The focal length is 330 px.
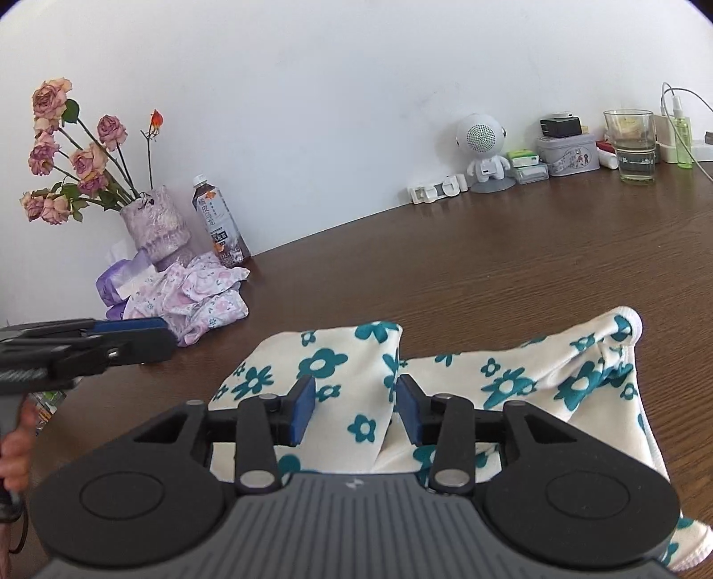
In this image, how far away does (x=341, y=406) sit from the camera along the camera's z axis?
0.167m

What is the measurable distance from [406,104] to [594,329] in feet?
1.727

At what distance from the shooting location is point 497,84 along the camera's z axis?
0.465 meters

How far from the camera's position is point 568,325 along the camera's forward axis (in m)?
0.204

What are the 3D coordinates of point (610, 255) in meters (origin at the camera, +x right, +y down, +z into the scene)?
(0.239, -0.043, 0.244)

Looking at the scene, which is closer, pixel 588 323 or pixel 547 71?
pixel 588 323

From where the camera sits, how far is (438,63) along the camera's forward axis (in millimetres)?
466

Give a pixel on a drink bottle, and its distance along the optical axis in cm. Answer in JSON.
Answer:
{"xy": [220, 225], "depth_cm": 63.1}

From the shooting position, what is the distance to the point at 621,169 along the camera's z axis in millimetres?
357

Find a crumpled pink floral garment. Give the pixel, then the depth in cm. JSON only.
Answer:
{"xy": [196, 299], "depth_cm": 44.2}

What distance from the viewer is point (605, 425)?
0.121m

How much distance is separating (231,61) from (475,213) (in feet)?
1.796

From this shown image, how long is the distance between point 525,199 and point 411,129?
24.7 centimetres

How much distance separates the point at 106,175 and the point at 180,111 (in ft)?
0.687

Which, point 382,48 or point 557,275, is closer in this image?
point 557,275

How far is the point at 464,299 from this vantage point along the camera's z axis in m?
0.283

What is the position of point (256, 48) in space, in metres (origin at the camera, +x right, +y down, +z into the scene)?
(-0.193, -0.489, 0.485)

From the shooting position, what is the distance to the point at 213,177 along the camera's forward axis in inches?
24.89

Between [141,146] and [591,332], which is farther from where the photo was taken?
[141,146]
